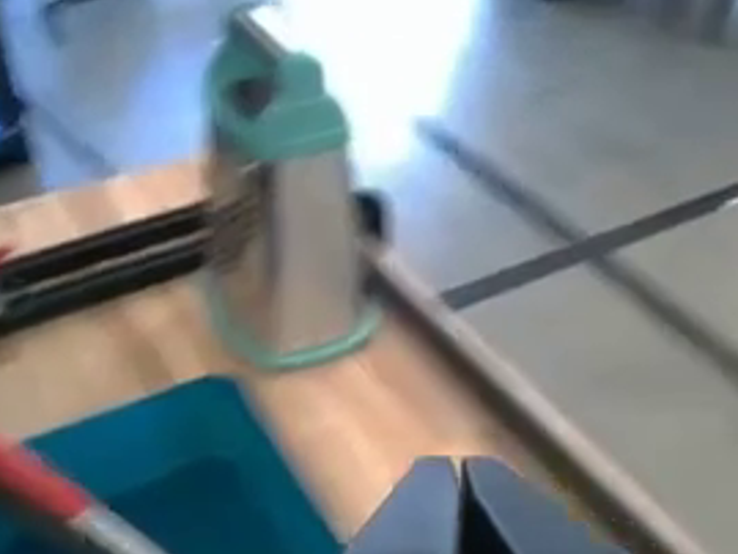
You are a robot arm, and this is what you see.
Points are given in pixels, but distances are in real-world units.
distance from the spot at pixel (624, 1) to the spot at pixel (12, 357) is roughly 11.5 feet
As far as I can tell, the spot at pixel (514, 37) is 11.2 feet from the camera.
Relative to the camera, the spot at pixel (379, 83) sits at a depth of 10.1 feet.
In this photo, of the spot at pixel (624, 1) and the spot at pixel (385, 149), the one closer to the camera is the spot at pixel (385, 149).
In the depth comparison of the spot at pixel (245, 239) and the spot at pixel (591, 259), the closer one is the spot at pixel (245, 239).
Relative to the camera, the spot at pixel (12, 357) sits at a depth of 2.3 feet.
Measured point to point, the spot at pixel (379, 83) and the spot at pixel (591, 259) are 3.7 feet apart.
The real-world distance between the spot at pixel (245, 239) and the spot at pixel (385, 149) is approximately 6.9 feet.
